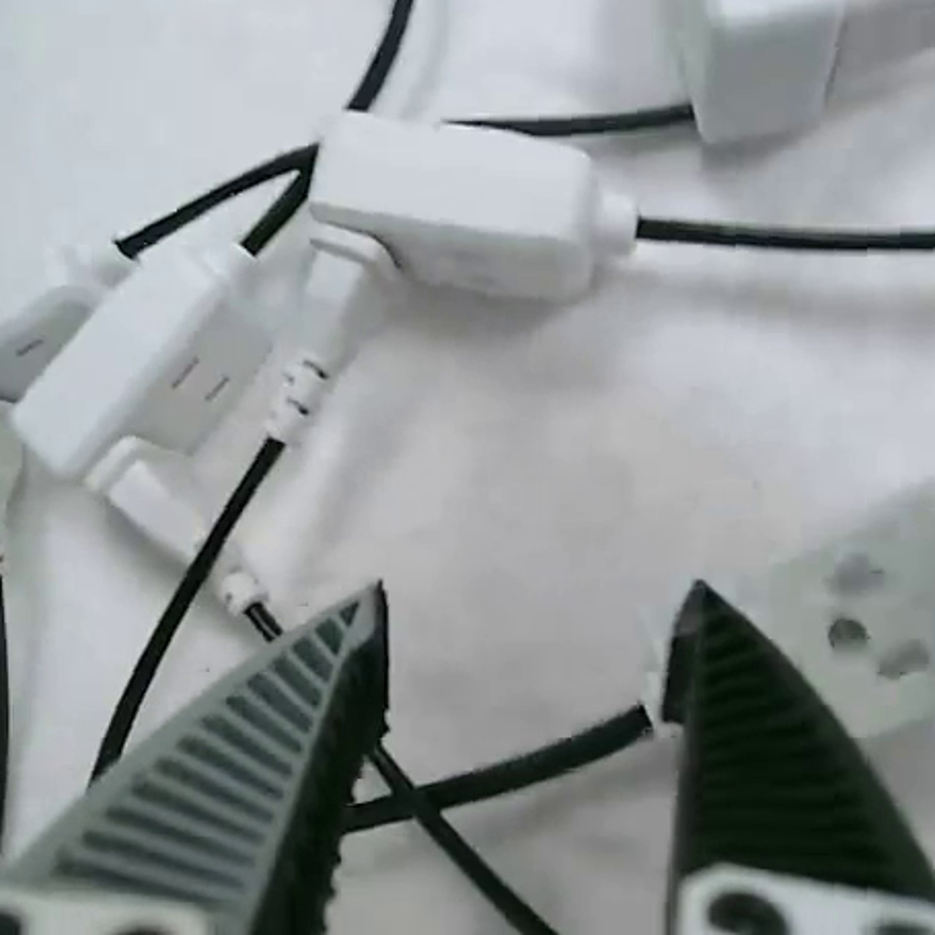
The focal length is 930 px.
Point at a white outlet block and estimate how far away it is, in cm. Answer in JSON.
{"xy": [461, 208], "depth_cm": 14.3}
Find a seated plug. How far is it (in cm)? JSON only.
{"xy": [335, 298], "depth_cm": 15.4}
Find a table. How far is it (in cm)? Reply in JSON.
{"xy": [644, 483], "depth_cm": 14.7}
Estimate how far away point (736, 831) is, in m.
0.088
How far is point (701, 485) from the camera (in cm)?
14.5
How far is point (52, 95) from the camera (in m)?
0.184
